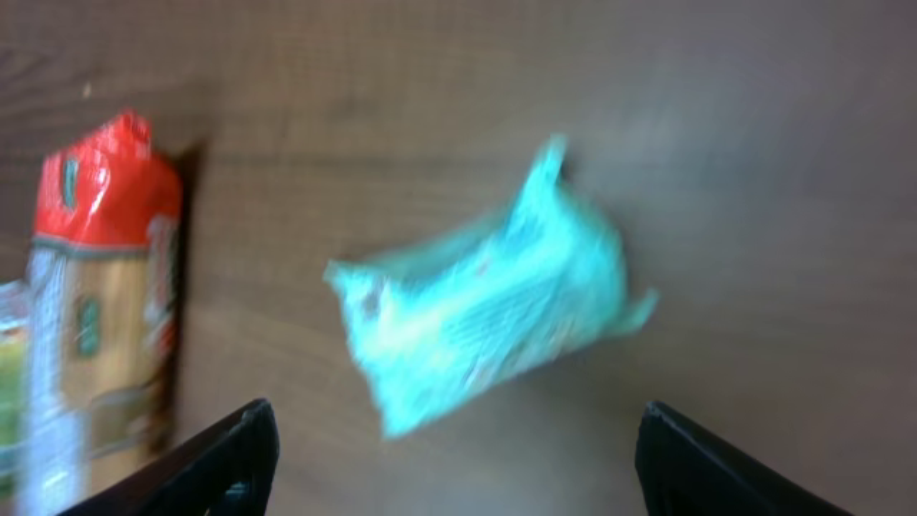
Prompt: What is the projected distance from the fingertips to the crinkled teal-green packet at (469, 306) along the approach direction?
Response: 92 millimeters.

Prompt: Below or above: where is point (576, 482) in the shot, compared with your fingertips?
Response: Below.

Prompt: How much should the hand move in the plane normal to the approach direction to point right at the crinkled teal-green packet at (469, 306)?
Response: Right by 5 millimeters and down by 26 millimeters.

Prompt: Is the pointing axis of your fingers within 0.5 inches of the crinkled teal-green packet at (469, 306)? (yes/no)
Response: No.

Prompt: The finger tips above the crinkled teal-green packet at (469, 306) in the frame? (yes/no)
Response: No.

